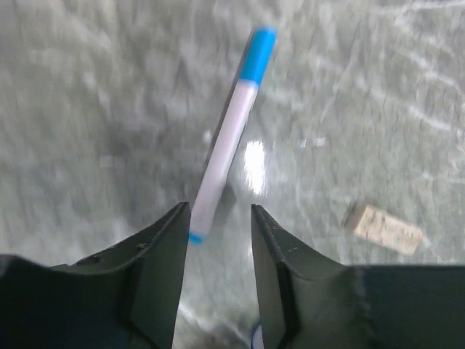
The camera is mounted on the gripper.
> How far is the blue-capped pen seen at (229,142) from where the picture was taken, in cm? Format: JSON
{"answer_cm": 16.2}
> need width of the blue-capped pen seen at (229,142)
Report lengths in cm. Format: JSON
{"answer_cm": 1.5}
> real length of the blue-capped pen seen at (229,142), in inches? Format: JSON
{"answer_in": 4.9}
